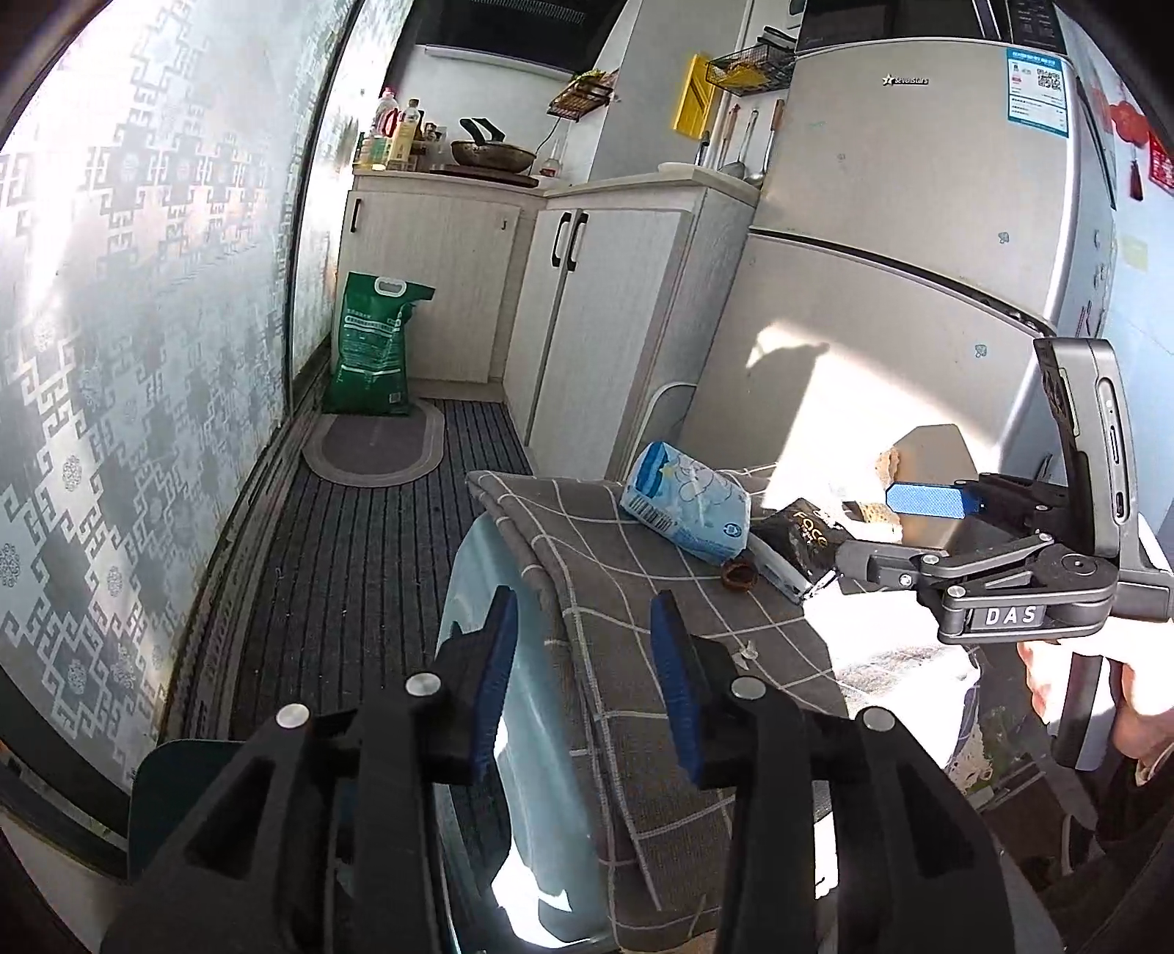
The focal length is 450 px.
Prompt: Someone ordered these by distance from the lens, farthest first: the green sack, then the light blue tissue pack. Is that wrong or correct?
Response: correct

Prompt: Which side edge of the image does the light blue tissue pack fail to be nearer to than the green sack, right or left?
Response: left

Prompt: If crop_x is updated from the green sack's center x to the light blue tissue pack's center x, does the crop move toward the right or left?
Response: right

Prompt: In a depth map coloured red for near and blue for far, would the green sack be bluer than the light blue tissue pack?
Response: yes

